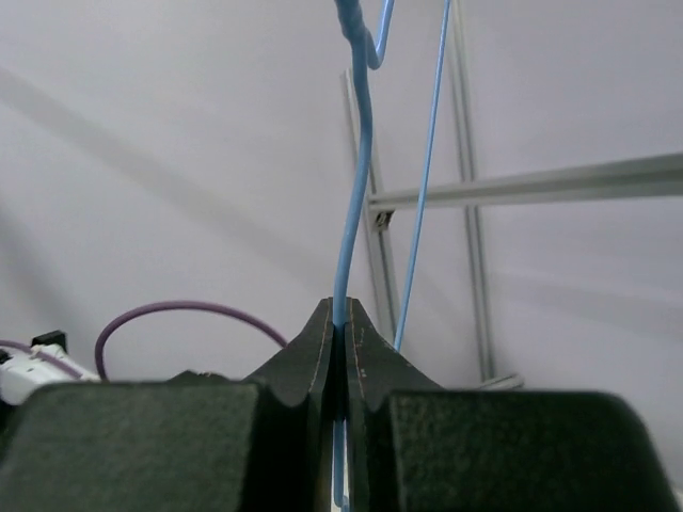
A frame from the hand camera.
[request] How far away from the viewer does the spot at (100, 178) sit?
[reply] 67.8 centimeters
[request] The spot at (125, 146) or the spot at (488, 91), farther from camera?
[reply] The spot at (488, 91)
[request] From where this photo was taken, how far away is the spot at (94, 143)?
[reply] 66.9 centimeters
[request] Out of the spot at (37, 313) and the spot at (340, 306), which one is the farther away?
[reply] The spot at (37, 313)
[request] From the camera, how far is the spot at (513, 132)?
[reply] 79.8 centimeters
